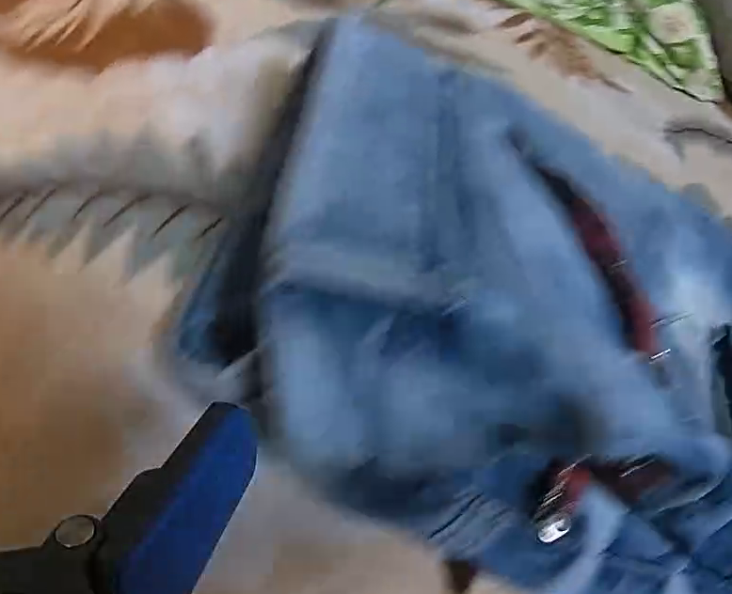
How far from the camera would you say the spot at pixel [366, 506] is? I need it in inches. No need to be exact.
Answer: 7 in
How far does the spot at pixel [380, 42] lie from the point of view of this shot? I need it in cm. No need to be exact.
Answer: 21 cm
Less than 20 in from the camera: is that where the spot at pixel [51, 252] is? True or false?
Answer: true
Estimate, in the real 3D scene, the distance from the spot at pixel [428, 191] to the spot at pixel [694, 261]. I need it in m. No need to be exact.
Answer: 0.17 m
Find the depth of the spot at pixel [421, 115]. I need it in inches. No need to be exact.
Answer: 8 in
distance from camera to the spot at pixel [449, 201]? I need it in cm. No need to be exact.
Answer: 18 cm
